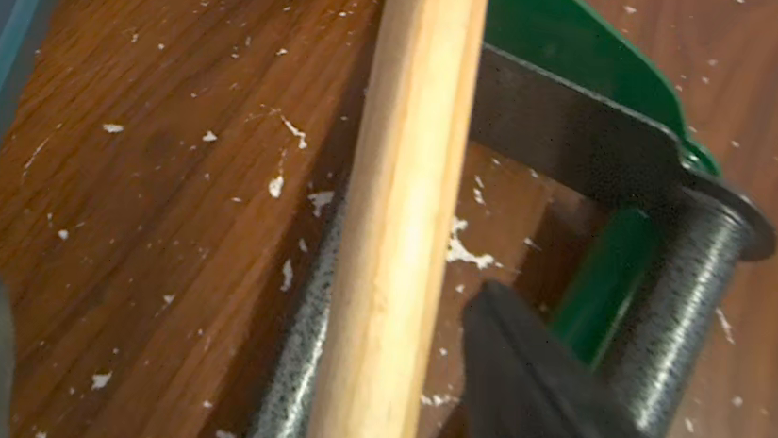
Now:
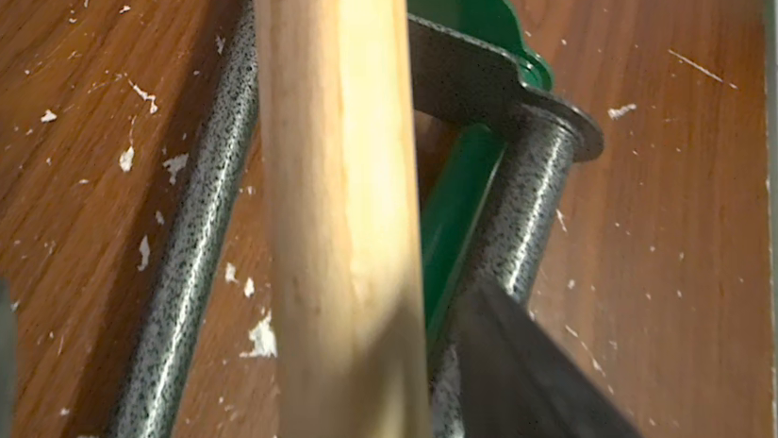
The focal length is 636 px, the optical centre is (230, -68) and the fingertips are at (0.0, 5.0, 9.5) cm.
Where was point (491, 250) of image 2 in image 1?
[644, 328]
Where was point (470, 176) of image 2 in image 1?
[621, 260]
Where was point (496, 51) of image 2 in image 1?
[656, 126]
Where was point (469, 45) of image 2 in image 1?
[626, 117]
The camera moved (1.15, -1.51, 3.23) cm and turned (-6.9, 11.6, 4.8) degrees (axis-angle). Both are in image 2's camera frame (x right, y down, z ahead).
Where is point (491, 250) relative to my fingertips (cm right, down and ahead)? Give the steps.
Match in image 1: (644, 328)
Lens distortion: small
Corrected for the turn = (644, 328) rotated by (6.9, -11.6, -4.8) degrees = (486, 171)
Disparity in y = 171 - 250 = -79 px
Pixels from centre = 171 - (-68) = 239 px
Depth = (focal length * move down - pixels from centre * move ahead) / disparity = (636 * (-1.51) - 239 * 3.23) / (-79) = (-960.36 - 771.97) / (-79) = -1732.33 / (-79) = 21.9 cm
Right of the camera: about 9.0 cm
Down from the camera: about 10.2 cm
From the fingertips = (right, down, depth) - fingertips = (9.0, 10.2, 21.9) - (0.0, 5.0, 9.5) = (9.0, 5.2, 12.4) cm
Between the fingers? no
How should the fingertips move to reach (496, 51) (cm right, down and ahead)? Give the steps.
Match in image 1: (656, 126)
Lens distortion: small, but non-square pixels can throw off triangulation
Depth: about 22.3 cm
Right of the camera: about 9.3 cm
Down from the camera: about 3.9 cm
From the fingertips = (right, down, depth) - fingertips = (9.3, 3.9, 22.3) - (0.0, 5.0, 9.5) = (9.3, -1.1, 12.8) cm
Between the fingers? no
